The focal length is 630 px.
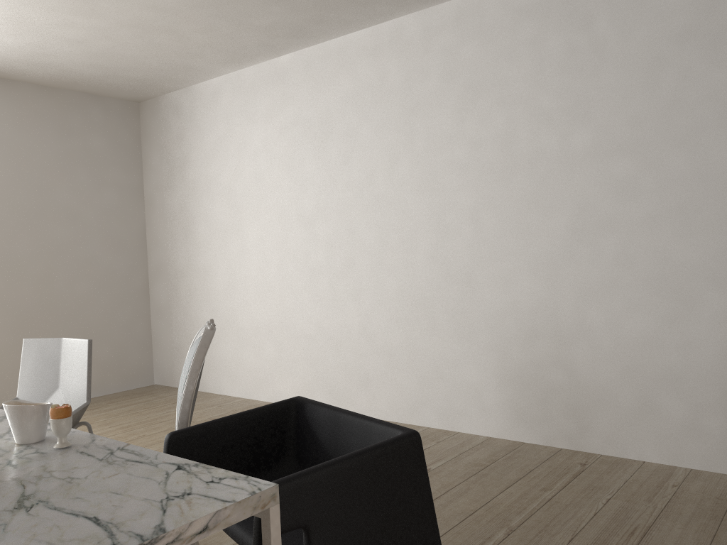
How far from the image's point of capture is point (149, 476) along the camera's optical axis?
1.28 m

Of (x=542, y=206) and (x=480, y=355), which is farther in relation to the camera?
(x=480, y=355)

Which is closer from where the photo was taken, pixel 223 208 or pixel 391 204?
pixel 391 204

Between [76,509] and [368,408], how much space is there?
9.44 ft

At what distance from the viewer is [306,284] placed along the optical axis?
13.7 ft

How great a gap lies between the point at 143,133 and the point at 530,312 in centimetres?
365

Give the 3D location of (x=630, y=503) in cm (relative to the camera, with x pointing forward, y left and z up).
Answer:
(245, -104, -90)

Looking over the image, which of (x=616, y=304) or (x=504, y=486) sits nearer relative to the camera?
(x=504, y=486)

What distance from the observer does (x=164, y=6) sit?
131 inches

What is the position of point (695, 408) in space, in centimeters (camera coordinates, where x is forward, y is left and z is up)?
(277, -146, -60)

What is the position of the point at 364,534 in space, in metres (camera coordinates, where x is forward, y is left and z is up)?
(1.39, 0.00, -0.58)

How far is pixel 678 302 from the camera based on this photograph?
2.79 meters

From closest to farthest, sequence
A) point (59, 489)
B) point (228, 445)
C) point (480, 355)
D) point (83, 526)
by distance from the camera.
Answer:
point (83, 526), point (59, 489), point (228, 445), point (480, 355)

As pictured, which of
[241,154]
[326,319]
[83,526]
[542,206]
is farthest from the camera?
[241,154]

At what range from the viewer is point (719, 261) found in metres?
2.69

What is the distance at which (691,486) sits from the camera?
2.59m

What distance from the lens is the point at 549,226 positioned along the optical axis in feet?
10.3

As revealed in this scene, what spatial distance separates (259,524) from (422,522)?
1.43ft

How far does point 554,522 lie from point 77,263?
397 cm

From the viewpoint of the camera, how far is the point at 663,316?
9.30 ft

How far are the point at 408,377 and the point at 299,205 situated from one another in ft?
4.46

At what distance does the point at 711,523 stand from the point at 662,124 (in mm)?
1651

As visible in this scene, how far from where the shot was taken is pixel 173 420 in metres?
4.07
